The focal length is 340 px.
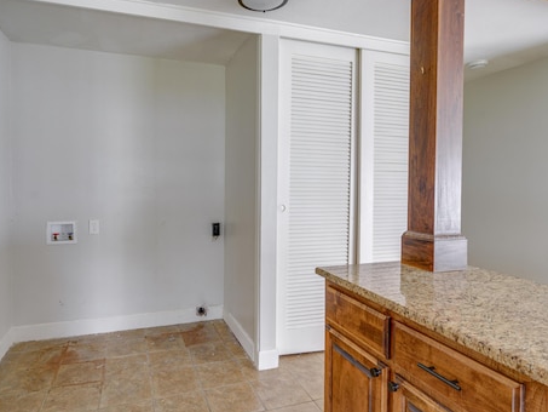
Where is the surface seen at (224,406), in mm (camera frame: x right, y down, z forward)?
(-300, 1173, 2052)

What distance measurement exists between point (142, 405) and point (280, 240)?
1329 millimetres

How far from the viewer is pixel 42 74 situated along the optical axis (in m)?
2.60

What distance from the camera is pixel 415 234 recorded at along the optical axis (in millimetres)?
1648

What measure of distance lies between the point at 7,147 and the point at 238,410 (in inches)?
98.8

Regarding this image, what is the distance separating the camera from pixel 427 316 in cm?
105

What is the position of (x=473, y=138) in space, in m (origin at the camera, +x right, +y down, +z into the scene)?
(2.10, -0.72, 3.86)

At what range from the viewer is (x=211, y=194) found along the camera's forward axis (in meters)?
3.19

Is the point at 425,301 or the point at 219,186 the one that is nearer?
the point at 425,301

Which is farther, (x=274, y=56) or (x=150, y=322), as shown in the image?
(x=150, y=322)

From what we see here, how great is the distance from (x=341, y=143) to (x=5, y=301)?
283cm

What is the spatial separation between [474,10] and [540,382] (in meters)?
2.40

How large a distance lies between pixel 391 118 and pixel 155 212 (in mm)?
2145

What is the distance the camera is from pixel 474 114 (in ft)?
12.6

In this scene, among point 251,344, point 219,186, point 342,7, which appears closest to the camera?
point 342,7

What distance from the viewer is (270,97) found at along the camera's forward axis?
2369 mm

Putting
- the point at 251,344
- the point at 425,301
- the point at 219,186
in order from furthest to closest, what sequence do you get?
the point at 219,186
the point at 251,344
the point at 425,301

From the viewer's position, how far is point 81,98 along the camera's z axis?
2722 millimetres

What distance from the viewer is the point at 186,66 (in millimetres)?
3024

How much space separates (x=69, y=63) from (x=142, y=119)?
28.0 inches

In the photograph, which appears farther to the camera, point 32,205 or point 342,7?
point 32,205

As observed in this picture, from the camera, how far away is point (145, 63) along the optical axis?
2897 millimetres

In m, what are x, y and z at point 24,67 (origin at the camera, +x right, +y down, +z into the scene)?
(-1.99, -1.11, 2.54)
